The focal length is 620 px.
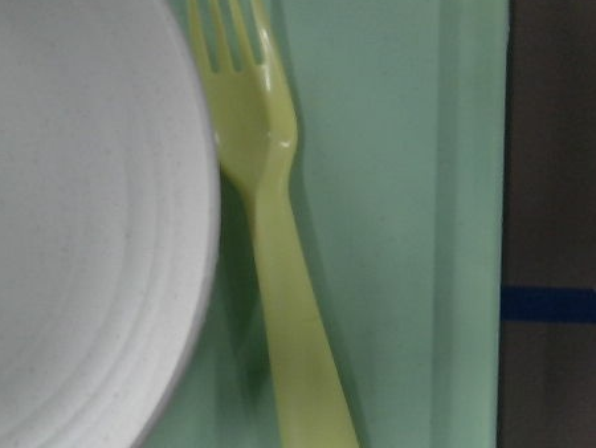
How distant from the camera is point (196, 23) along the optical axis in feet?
0.585

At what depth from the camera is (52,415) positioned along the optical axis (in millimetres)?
167

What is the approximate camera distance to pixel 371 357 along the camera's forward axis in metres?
0.177

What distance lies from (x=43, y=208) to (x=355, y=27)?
10.2 cm

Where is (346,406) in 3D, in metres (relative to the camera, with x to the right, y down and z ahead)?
(0.014, 0.052, 0.172)

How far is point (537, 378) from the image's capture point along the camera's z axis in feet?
0.589

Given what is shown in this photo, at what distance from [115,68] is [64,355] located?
0.080 m

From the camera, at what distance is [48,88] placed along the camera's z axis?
6.74 inches

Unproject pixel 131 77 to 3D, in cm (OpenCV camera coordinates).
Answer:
(-4.4, -3.9, 16.5)

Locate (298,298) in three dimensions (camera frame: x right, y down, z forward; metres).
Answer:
(0.000, 0.021, 0.171)

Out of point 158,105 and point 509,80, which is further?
point 509,80

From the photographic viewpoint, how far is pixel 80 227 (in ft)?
0.562

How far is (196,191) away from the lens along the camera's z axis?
0.154 metres

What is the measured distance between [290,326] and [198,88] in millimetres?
68

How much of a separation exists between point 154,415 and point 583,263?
12.8 centimetres

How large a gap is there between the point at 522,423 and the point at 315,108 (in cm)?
11.0

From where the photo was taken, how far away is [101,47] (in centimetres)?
16.7

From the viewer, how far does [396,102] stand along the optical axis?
180 millimetres

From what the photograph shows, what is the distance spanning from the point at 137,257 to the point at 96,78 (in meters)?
0.050
